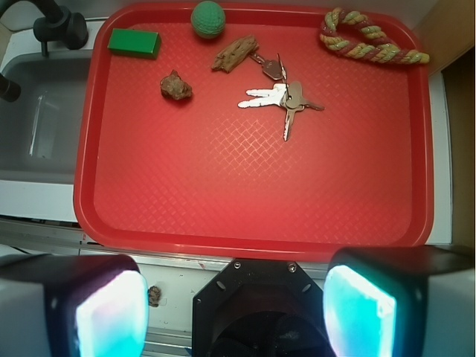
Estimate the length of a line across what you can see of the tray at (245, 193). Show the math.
Physical size ≈ 41.0 cm
Edges: (83, 121), (430, 140)
Apparent size = √((430 − 83)² + (140 − 121)²) = 348 px
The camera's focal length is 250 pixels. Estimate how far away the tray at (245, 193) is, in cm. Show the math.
Depth = focal length × physical size / apparent size = 250 × 41.0 / 348 = 29.5 cm
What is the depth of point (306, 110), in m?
0.289
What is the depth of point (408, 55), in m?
0.263
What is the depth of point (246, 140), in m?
0.289
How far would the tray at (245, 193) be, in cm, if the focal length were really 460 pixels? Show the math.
Depth = focal length × physical size / apparent size = 460 × 41.0 / 348 = 54.2 cm
